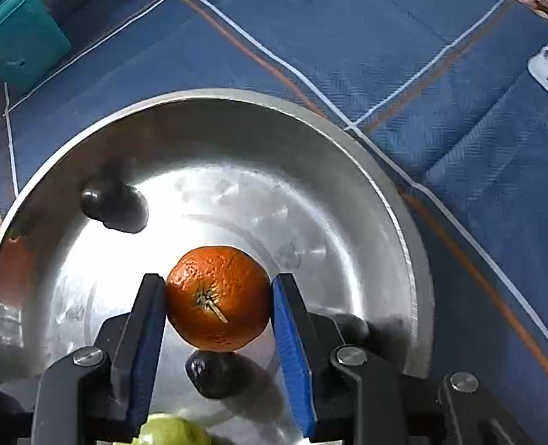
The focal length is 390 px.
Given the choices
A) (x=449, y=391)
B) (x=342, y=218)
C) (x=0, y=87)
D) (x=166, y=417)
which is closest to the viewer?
(x=449, y=391)

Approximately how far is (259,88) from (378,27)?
0.095m

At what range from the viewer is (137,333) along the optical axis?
0.286ft

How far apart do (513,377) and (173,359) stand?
163 mm

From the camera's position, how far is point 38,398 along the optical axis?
6.0 cm

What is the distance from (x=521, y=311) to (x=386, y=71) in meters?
0.155

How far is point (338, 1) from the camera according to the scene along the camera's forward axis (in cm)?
24.8

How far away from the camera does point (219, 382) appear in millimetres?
152

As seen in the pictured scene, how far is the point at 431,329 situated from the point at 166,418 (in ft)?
0.359

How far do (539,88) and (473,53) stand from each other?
5.0 centimetres

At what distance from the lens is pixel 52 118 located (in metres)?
0.258

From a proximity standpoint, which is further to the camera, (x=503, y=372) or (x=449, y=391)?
(x=503, y=372)

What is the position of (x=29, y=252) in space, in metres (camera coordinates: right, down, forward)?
(-0.145, 0.022, 0.198)

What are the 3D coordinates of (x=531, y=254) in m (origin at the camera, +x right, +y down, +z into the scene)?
(0.128, 0.019, 0.160)

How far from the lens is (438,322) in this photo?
6.32 inches

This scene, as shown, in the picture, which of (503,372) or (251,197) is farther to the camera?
(251,197)

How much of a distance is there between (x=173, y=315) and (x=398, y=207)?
0.095 metres

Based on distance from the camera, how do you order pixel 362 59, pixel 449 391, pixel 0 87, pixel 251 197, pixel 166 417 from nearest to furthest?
pixel 449 391
pixel 166 417
pixel 251 197
pixel 362 59
pixel 0 87

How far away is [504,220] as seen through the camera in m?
0.169

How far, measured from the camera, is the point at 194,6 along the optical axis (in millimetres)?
278

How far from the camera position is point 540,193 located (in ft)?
0.556

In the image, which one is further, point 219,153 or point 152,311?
point 219,153

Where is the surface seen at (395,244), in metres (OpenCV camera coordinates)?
(0.049, 0.009, 0.150)
